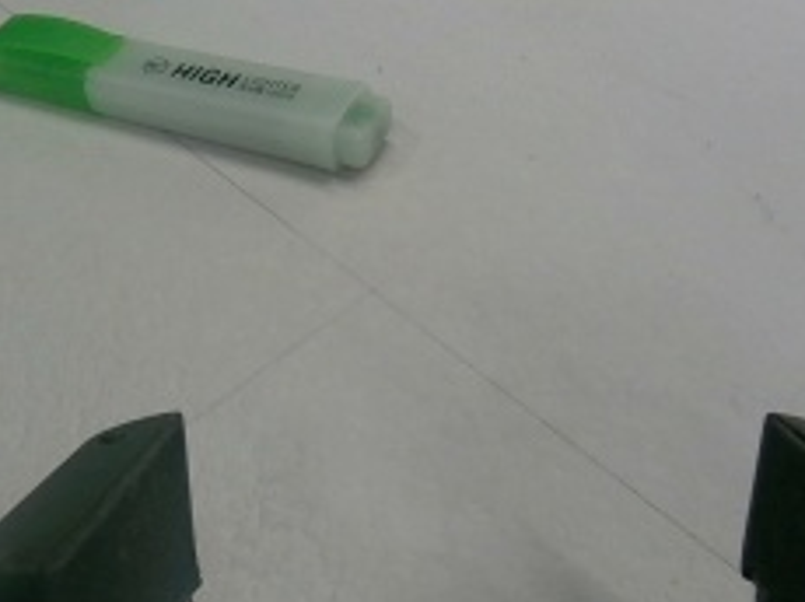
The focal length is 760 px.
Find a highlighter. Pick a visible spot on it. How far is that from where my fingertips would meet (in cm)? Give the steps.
Where the fingertips would meet: at (461, 460), depth: about 11.2 cm
Highlighter: at (187, 92), depth: about 19.6 cm
Ahead = object depth - fingertip depth = 19.6 - 11.2 = 8.4 cm
Right of the fingertips: about -6.4 cm
Down from the fingertips: about -9.0 cm
Straight-line distance = sqrt(ahead^2 + right^2 + down^2) = sqrt(8.4^2 + (-6.4)^2 + (-9.0)^2) = 13.9 cm
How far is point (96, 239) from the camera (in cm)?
18.6
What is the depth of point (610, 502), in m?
0.144
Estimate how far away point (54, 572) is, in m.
0.064
